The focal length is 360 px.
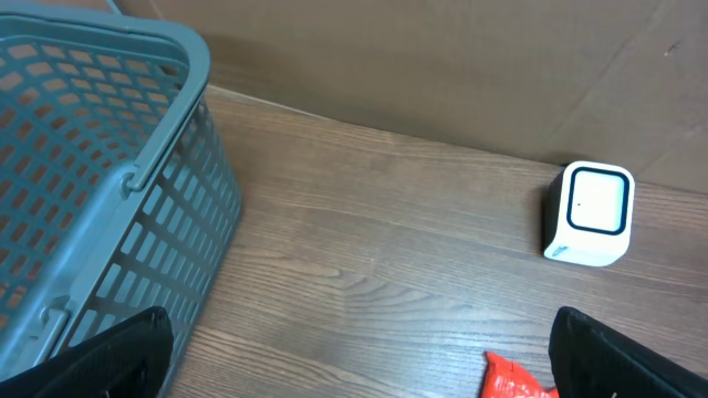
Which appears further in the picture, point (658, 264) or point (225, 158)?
point (658, 264)

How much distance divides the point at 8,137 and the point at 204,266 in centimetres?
27.1

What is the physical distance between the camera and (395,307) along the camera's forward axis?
493 mm

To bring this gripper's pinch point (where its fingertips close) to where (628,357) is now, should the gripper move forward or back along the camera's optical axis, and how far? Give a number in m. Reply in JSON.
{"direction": "back", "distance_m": 0.030}

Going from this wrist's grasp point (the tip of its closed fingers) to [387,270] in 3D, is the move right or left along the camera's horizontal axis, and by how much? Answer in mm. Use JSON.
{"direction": "right", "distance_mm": 46}

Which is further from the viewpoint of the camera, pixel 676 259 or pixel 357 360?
pixel 676 259

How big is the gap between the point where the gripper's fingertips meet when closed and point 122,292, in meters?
0.288

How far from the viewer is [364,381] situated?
0.453 meters

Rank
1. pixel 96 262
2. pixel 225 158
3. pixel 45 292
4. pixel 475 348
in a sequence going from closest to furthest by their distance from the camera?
pixel 96 262
pixel 225 158
pixel 475 348
pixel 45 292

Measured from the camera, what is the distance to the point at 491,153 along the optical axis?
0.601 meters

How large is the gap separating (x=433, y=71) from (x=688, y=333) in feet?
1.597

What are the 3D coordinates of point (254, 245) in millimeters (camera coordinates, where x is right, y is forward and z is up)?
(-151, 538, -69)

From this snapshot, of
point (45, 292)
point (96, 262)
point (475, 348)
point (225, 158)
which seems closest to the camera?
point (96, 262)

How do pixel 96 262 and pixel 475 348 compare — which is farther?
pixel 475 348

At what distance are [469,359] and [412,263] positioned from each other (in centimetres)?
14.4

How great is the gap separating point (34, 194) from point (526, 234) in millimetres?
683

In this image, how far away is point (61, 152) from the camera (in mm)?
491

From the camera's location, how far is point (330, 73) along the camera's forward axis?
0.572 metres

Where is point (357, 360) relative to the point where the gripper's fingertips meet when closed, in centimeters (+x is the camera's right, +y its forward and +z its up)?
(0.3, 36.9, -17.5)

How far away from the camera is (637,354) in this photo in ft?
0.217

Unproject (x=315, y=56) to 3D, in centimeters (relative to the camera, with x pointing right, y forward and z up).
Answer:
(-6.2, 55.1, 22.0)

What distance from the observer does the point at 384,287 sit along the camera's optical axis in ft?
1.658

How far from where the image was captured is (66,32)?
36.8 centimetres

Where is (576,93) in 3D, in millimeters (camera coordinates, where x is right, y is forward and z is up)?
(287, 463, 139)

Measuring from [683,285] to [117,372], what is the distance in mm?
664

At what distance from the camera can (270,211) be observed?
562 millimetres

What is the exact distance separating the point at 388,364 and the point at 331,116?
1.401 feet
